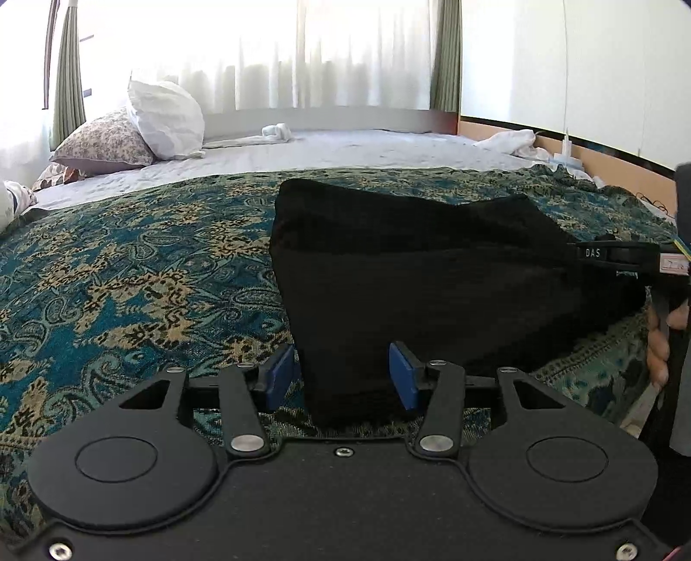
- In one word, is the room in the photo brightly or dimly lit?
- Brightly
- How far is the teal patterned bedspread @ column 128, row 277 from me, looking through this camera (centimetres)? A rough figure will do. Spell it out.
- twenty-six centimetres
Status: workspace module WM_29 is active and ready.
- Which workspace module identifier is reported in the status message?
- The status message reports the workspace module identifier WM_29.
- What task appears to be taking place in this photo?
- It appears that a dark piece of fabric is being folded or arranged on a bed.
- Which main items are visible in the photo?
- Bed, pillows, bedspread, dark cloth, curtains, grippers
